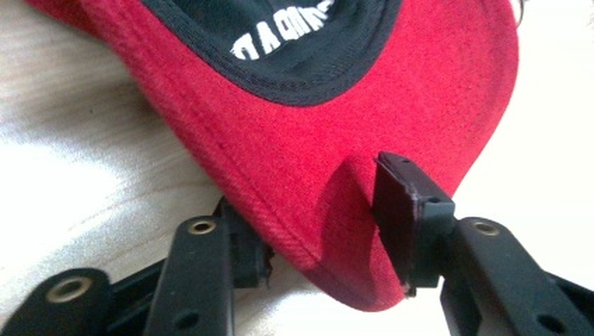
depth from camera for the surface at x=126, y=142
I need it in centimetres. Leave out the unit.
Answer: 10.3
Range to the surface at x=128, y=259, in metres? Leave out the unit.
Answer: 0.094
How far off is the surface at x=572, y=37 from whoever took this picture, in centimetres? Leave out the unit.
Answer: 28.8
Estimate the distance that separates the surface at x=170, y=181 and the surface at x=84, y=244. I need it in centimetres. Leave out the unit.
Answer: 3.1
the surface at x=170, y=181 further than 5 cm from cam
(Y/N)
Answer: Y
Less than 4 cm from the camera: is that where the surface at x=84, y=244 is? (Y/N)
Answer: N
